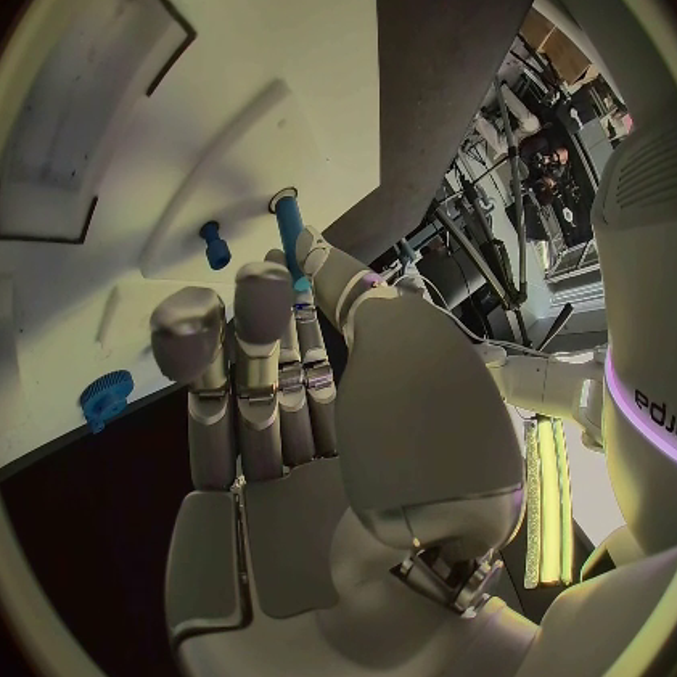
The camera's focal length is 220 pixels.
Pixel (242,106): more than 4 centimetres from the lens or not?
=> Yes
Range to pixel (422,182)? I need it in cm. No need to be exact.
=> About 29 centimetres
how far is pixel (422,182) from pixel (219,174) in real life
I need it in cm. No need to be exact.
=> About 31 centimetres
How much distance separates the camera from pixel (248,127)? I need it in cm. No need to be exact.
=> About 7 centimetres
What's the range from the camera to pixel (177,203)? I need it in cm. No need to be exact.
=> About 8 centimetres
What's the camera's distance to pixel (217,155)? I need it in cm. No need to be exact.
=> About 8 centimetres
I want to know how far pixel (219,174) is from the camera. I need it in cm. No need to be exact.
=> About 8 centimetres
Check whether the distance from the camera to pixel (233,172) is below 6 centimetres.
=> No
